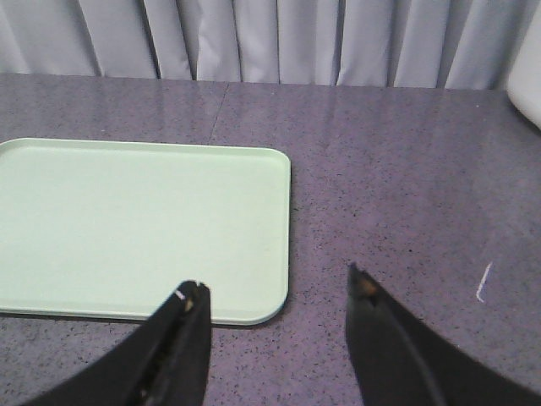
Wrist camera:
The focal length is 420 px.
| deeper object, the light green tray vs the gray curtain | gray curtain |
